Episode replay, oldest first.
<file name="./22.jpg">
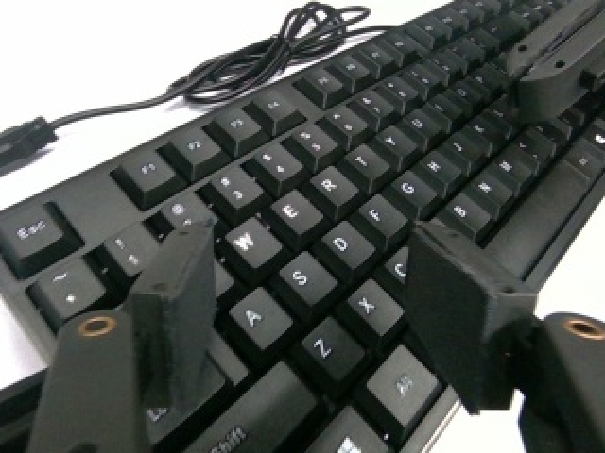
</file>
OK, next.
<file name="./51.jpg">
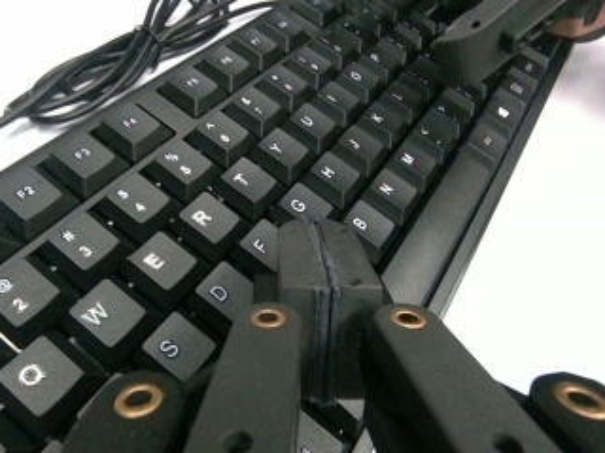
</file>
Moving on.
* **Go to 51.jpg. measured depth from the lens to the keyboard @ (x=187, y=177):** 12 centimetres
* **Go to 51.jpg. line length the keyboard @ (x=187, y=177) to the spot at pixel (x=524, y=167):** 15 centimetres
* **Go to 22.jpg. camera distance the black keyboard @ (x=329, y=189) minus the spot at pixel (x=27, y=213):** 3 centimetres
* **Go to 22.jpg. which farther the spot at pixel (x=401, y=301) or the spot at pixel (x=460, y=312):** The spot at pixel (x=401, y=301)
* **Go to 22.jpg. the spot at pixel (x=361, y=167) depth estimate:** 15 centimetres
